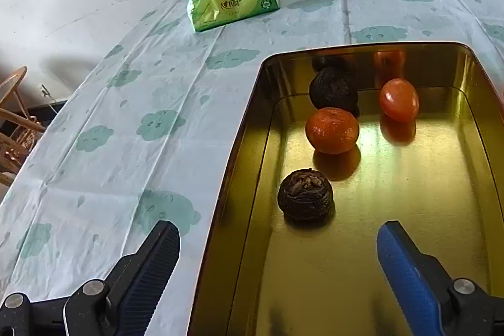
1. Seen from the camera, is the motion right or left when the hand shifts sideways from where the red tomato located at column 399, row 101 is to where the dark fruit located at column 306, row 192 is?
Left
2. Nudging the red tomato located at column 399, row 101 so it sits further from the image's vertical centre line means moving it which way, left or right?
Right
